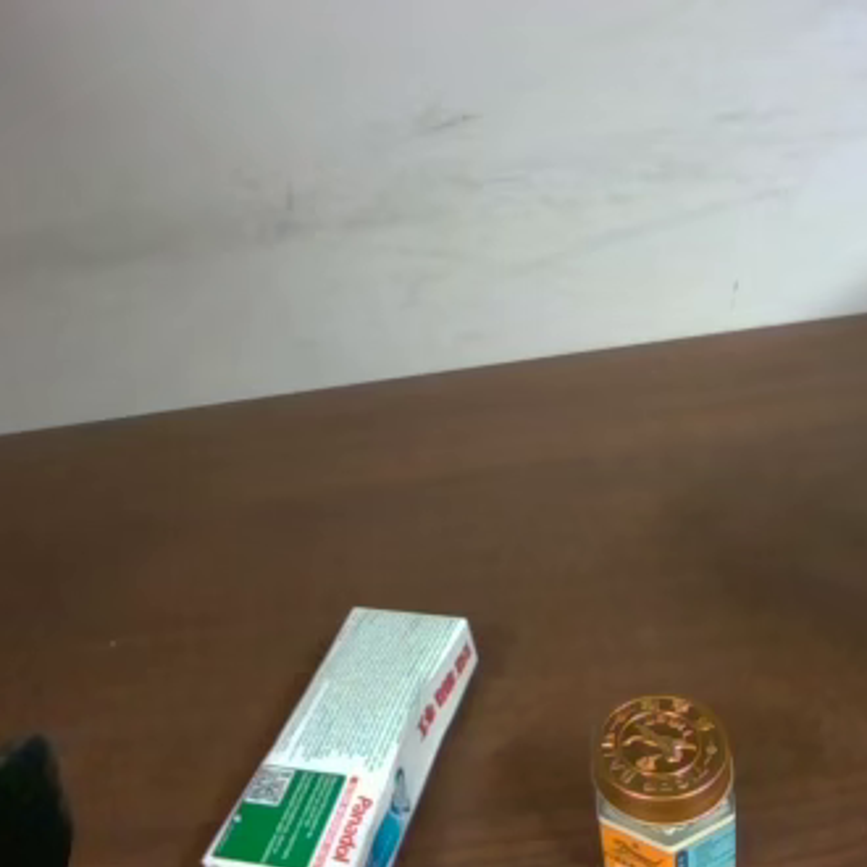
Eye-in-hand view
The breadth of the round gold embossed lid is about 3.8 cm.
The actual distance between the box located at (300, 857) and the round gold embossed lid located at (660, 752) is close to 11.3 cm.
